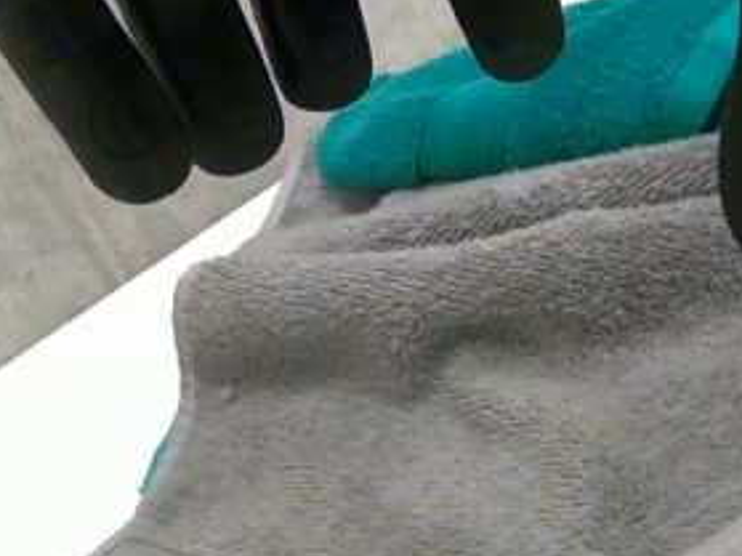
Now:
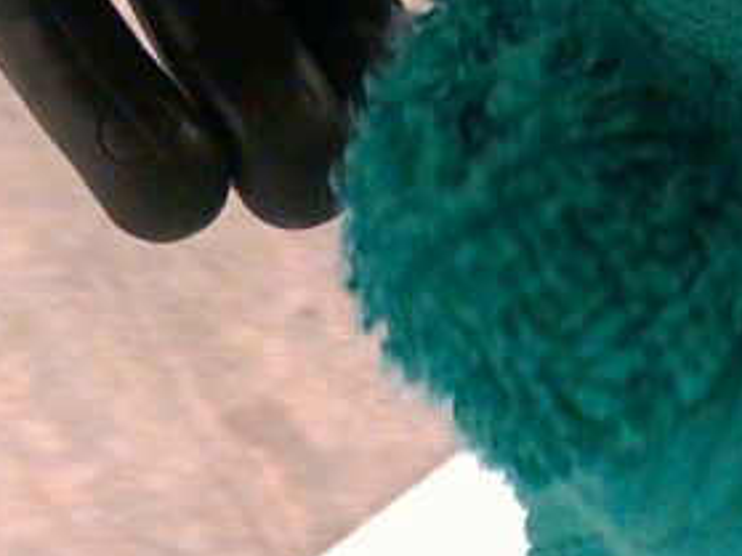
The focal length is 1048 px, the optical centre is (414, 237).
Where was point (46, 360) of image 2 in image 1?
out of view
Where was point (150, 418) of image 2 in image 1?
out of view
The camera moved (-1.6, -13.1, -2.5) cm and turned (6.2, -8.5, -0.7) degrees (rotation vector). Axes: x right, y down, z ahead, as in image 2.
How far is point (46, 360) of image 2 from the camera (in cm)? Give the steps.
Match in image 1: out of view, so can't triangulate
Depth ≈ 65.0 cm
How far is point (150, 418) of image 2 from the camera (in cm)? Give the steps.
Match in image 1: out of view, so can't triangulate
Depth ≈ 67.9 cm
